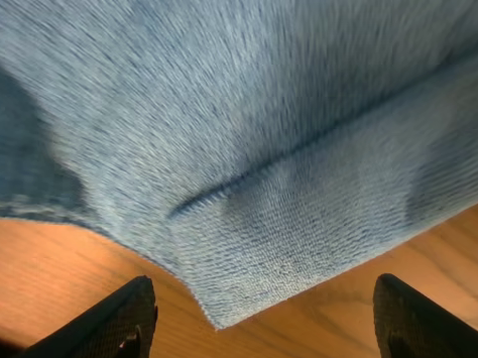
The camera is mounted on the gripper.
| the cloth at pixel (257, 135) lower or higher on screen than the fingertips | Higher. |
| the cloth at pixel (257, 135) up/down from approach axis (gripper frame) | Up 0.03 meters. |
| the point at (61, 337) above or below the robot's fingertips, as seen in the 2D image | Below. |
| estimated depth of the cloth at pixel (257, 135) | 0.12 meters. |
